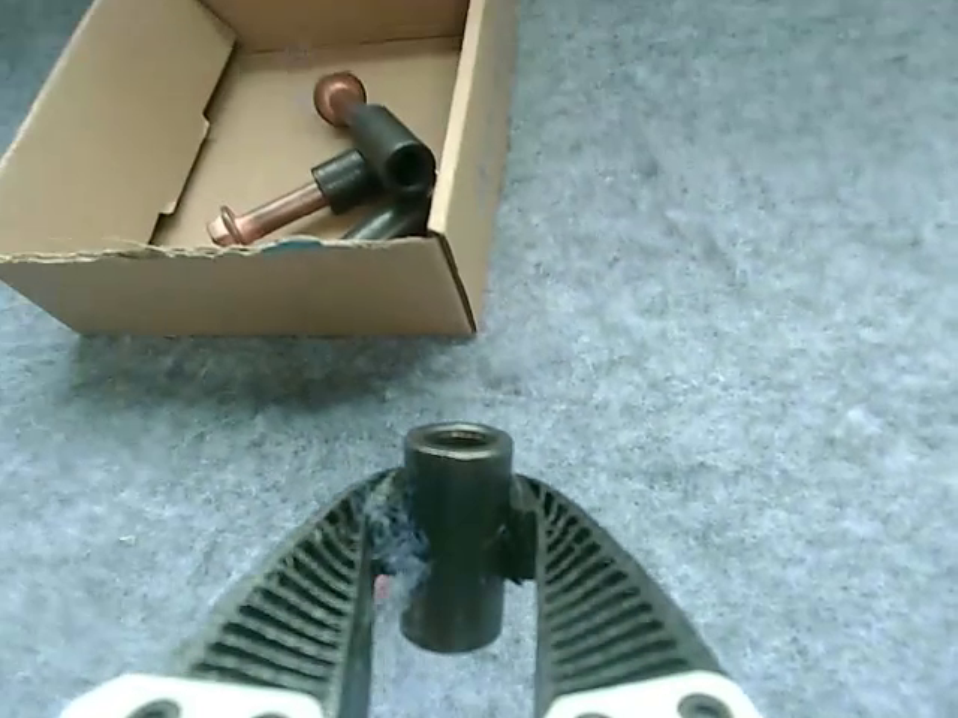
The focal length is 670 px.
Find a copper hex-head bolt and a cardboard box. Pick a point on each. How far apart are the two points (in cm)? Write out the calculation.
Copper hex-head bolt: at (337, 93), depth ~ 26.1 cm
Cardboard box: at (174, 112), depth ~ 27.0 cm
Gap across the image ~ 6.7 cm
Depth gap = 27.0 - 26.1 = 0.9 cm
Distance = sqrt(gap across the image**2 + depth gap**2) = sqrt(6.7**2 + 0.9**2) = 6.8 cm
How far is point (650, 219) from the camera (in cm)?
22.7
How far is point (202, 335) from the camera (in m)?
0.236
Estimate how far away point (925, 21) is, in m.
0.250
